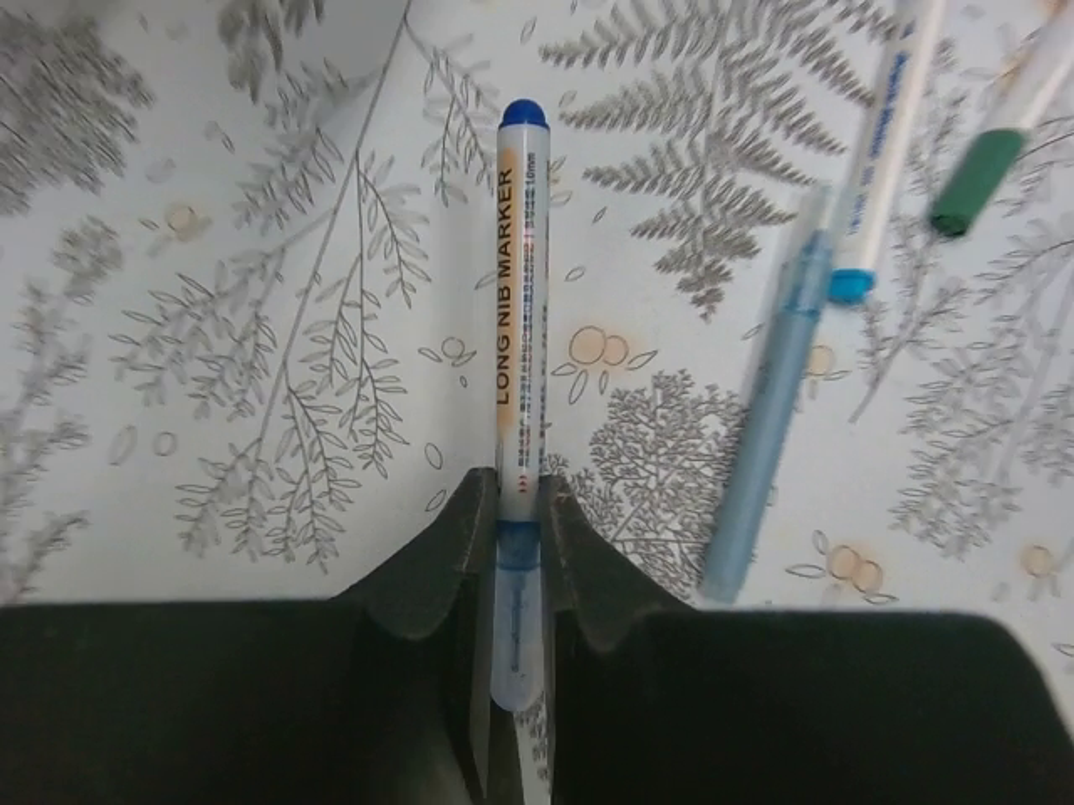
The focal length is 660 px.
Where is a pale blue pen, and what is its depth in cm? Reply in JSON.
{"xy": [802, 294], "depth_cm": 18.0}
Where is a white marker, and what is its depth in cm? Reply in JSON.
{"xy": [524, 129], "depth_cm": 13.6}
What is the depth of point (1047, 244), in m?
0.193
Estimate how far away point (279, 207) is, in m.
0.181
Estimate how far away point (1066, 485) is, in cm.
19.1
